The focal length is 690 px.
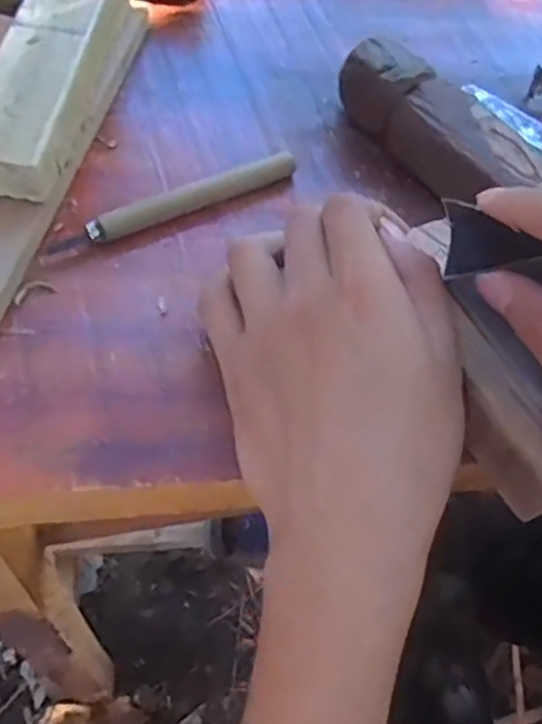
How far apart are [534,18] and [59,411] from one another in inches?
15.99

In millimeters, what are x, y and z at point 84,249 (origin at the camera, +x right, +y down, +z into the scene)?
(-84, -51, 321)

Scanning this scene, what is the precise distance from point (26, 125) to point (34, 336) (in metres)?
0.097

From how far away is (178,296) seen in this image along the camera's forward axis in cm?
31.2

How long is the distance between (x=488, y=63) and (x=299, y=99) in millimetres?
130

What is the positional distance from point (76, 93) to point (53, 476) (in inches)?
7.46

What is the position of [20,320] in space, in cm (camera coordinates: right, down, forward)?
(-10.4, -1.7, 29.9)

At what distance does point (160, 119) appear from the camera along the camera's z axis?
37.5 centimetres

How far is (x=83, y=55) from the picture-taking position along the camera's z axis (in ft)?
1.143

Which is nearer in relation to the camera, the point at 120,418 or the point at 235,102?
the point at 120,418

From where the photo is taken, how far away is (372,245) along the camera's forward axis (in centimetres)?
25.7

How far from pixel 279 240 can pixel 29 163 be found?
0.369 ft

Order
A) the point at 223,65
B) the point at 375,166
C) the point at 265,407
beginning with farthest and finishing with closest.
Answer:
the point at 223,65, the point at 375,166, the point at 265,407

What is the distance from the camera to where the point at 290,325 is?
256 millimetres

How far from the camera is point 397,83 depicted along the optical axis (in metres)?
0.345

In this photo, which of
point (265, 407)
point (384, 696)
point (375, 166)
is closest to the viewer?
point (384, 696)

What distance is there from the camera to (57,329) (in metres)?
0.297

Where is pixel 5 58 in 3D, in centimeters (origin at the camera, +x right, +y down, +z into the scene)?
(-12.4, -14.2, 33.9)

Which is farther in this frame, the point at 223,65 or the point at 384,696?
the point at 223,65

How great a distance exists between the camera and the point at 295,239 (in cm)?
27.8

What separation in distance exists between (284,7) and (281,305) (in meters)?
0.274

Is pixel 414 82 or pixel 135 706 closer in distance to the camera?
pixel 414 82

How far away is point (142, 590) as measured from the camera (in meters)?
1.090
